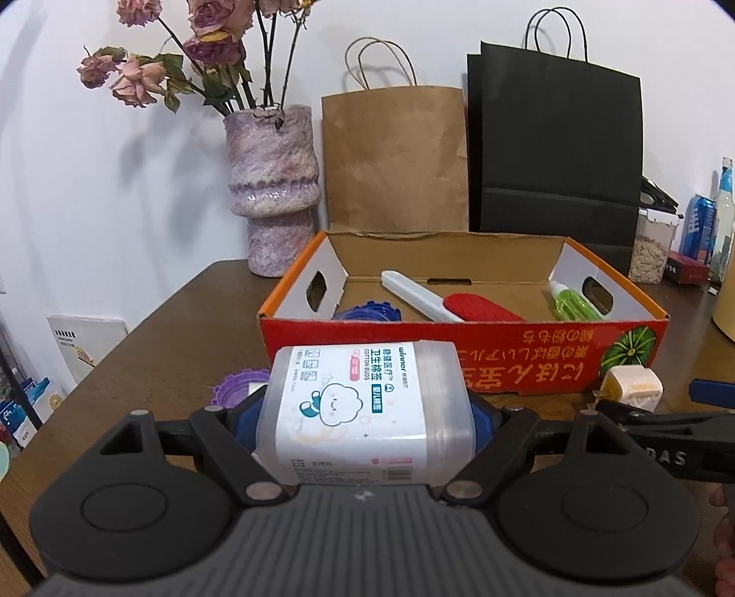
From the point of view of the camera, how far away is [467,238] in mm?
420

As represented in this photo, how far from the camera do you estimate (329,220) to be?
515 millimetres

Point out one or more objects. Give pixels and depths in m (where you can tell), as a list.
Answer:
- purple ring (237,388)
- wooden table (175,331): 0.364 m
- clear cotton-bud tub (363,411)
- green bottle (572,303): 0.329 m
- red cardboard box (464,352)
- white-handled red brush (441,306): 0.334 m

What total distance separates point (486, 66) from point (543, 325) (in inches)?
13.49

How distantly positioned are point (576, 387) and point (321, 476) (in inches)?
9.27

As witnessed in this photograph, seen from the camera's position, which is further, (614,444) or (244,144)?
(244,144)

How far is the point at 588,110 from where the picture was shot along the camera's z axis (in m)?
0.332

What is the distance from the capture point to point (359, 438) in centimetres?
9.7

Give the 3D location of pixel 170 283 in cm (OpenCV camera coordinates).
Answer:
(-42.3, -5.0, 65.8)

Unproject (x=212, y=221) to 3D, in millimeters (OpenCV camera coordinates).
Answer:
(-285, -160, 584)

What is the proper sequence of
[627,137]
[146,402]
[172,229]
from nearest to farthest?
[146,402]
[627,137]
[172,229]

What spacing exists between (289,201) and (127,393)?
1.008 ft

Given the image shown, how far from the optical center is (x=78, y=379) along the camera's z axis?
2.828ft

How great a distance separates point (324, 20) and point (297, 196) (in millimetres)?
312

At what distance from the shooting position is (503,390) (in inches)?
9.60

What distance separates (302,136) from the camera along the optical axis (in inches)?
16.36

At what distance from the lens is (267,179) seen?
1.345ft

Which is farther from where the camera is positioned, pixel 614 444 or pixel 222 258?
pixel 222 258
